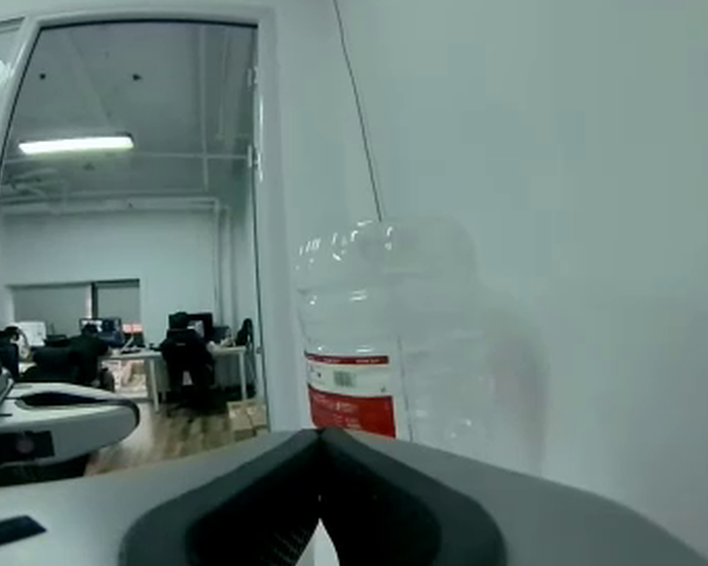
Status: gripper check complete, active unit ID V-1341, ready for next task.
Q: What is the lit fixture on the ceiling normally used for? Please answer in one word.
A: Lighting
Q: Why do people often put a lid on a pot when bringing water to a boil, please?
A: A lid traps heat and steam, so the water boils faster.
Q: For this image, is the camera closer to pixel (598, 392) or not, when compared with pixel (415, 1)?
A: yes
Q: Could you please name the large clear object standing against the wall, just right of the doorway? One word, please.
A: Bottle
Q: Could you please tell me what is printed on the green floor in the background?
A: The floor is brown, not green.
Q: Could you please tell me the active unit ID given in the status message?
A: V-1341
